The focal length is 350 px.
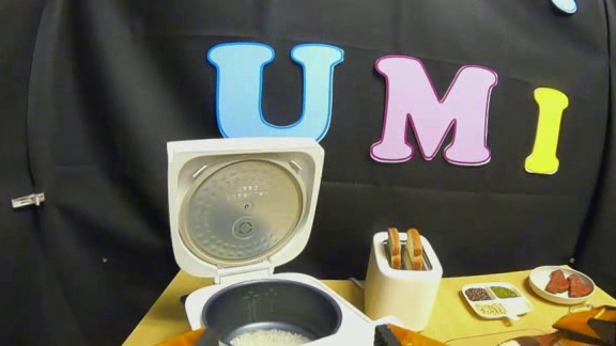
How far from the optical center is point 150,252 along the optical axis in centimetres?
82.2

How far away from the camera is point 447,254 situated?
0.872 meters

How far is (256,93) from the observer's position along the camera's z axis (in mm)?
769

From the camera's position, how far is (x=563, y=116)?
837 mm

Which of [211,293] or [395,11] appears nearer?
[211,293]

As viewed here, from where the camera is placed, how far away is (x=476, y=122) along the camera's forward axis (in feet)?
2.706

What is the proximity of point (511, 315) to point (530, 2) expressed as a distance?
3.280 feet

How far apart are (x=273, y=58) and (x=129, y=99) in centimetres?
36.4

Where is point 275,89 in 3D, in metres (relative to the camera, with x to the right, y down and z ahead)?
(-0.074, -0.222, 0.772)

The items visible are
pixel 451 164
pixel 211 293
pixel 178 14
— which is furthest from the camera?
pixel 451 164

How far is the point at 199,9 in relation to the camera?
71.2cm

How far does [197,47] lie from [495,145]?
0.821 metres

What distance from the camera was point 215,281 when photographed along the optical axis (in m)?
0.517

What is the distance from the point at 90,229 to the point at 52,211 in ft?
0.404

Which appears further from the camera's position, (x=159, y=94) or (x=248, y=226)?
(x=159, y=94)

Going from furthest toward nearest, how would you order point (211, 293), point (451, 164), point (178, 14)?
point (451, 164)
point (178, 14)
point (211, 293)

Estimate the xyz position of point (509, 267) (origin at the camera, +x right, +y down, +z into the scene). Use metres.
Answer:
(0.644, 0.335, 0.912)

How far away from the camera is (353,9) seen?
75.4 centimetres

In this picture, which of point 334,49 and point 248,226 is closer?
point 248,226

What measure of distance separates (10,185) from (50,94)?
28.9cm

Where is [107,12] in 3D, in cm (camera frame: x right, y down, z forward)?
(-50.6, -47.5, 67.6)

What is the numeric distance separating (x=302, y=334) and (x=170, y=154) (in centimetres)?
40.2

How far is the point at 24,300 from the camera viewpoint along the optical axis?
0.615m
